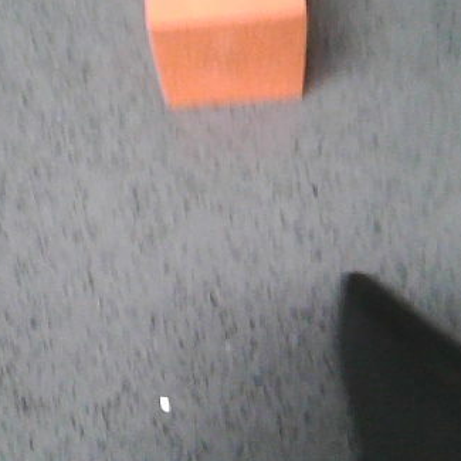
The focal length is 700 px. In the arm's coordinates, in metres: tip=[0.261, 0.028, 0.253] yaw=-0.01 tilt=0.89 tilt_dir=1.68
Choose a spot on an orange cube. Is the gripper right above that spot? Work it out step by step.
Orange cube: at (226, 2)
Where the gripper would land: (239, 441)
Gap right in the picture ≈ 0.010 m
Gap up in the picture ≈ 0.140 m
Picture right, in the arm's axes = (cos(yaw), sin(yaw)) = (cos(-0.01), sin(-0.01)) = (1.000, -0.010)
Picture up, in the arm's axes = (-sin(yaw), cos(yaw)) = (0.010, 1.000)
Move = gap right * picture right + gap up * picture up = 0.010 * (1.000, -0.010) + 0.140 * (0.010, 1.000) = (0.011, 0.140) m
Target = tip + move = (0.261, 0.028) + (0.011, 0.140) = (0.272, 0.168) m
Distance to move = sqrt(0.011^2 + 0.140^2) = 0.140 m
Lined up (within 0.02 m)? 0.140 >= 0.02, so no
